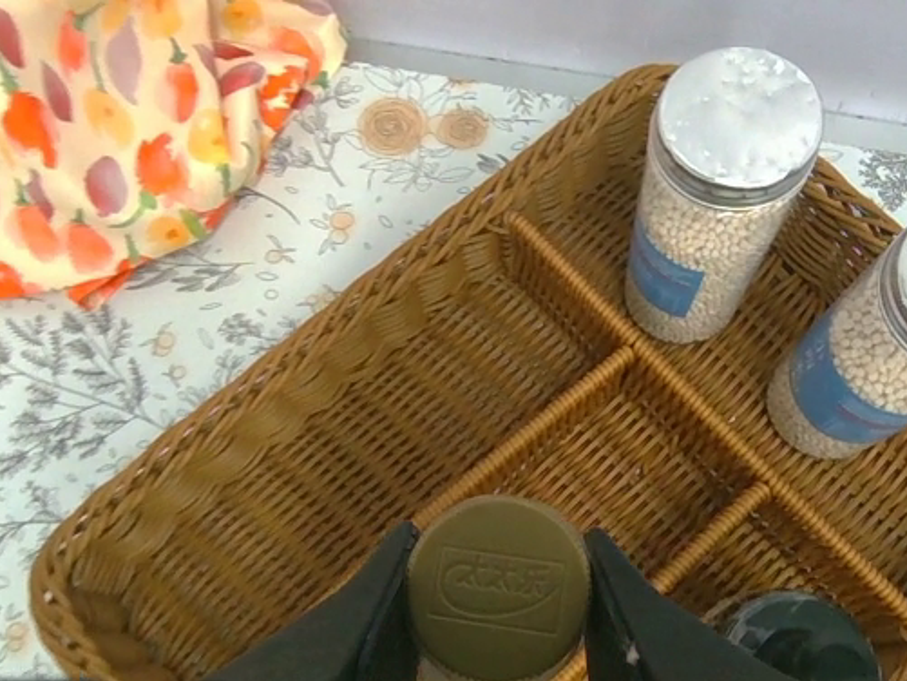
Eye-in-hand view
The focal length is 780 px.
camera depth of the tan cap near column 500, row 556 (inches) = 4.5
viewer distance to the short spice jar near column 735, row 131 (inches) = 10.4
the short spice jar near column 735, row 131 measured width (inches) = 2.1
